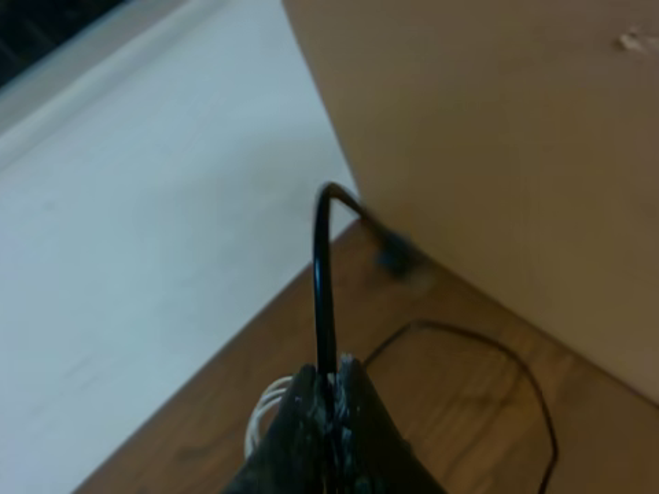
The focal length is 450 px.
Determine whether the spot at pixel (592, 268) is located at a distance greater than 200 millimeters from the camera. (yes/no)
yes
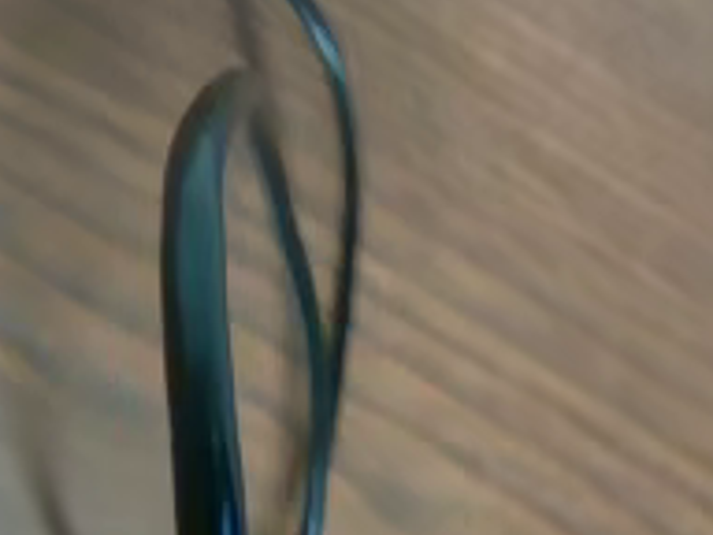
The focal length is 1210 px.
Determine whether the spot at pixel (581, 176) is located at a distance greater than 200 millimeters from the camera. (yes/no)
yes
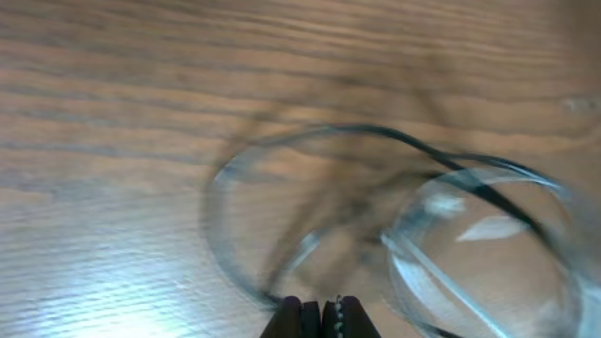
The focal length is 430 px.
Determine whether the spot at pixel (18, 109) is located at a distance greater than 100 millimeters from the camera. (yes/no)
yes
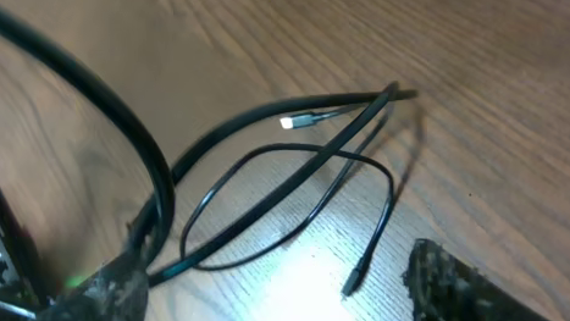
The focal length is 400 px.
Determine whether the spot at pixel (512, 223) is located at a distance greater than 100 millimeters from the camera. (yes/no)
yes
